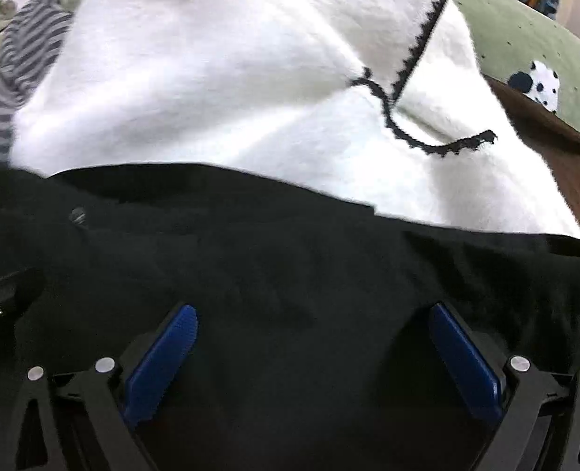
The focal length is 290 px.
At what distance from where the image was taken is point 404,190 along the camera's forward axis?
138 mm

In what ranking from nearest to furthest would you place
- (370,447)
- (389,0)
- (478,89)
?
1. (370,447)
2. (389,0)
3. (478,89)

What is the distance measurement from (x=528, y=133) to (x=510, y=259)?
0.826 feet

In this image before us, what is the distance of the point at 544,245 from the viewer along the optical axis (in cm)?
11.0

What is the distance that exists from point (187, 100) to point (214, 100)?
0.016m

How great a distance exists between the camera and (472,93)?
0.579 ft

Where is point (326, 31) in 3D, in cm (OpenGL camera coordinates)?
(1.9, 12.3, -14.1)

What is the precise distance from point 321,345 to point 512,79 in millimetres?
308

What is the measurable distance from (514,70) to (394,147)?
0.215m

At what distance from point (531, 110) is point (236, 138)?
31.3 centimetres

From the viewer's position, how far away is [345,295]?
116 mm

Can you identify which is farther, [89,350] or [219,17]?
[219,17]

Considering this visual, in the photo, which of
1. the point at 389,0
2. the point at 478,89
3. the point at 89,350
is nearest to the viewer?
the point at 89,350

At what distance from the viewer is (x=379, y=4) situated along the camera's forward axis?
137 mm

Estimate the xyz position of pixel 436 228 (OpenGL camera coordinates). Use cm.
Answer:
(6.7, 0.2, -12.0)

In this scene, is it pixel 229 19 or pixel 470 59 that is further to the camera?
pixel 470 59

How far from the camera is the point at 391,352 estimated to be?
107 mm

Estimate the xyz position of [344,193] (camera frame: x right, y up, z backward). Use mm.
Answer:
(26, 20, -136)

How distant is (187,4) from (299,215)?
0.163m

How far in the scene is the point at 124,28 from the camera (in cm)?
14.8

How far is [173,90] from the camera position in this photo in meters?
0.146

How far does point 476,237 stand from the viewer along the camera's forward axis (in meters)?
0.116
